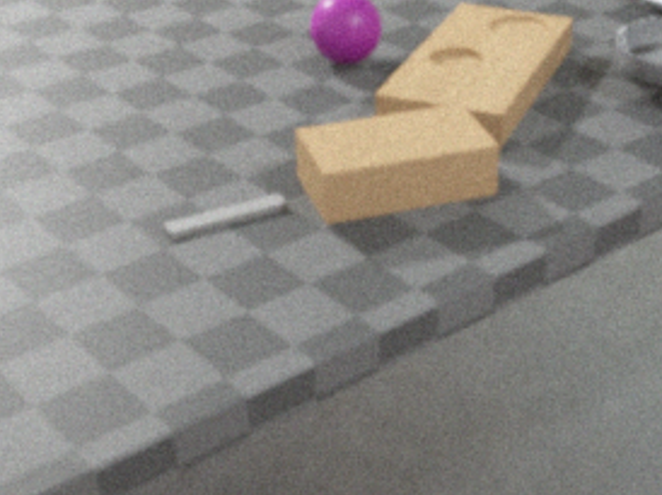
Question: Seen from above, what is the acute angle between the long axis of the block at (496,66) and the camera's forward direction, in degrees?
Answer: 25°

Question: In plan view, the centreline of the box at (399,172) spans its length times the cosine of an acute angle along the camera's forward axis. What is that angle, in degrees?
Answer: 74°

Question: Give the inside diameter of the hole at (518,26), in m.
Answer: 0.05 m

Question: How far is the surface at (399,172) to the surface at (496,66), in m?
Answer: 0.19 m

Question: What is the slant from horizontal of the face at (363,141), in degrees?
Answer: 0°

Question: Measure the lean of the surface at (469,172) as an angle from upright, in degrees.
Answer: 0°

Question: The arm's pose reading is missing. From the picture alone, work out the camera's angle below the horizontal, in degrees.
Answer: 31°

